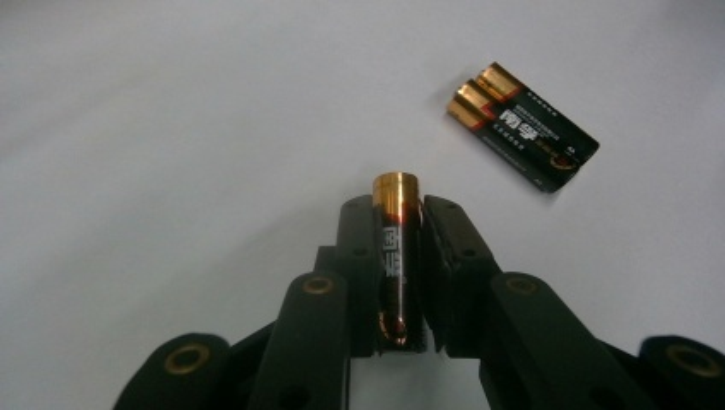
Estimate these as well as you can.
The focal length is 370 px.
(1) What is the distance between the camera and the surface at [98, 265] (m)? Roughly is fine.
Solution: ~0.10 m
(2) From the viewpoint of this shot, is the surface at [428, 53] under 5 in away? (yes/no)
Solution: no
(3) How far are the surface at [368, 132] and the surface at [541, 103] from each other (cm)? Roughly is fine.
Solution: ~6 cm
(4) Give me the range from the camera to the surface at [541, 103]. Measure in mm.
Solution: ~133 mm
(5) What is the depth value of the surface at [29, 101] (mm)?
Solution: ~112 mm
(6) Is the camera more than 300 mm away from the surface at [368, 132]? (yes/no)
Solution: no
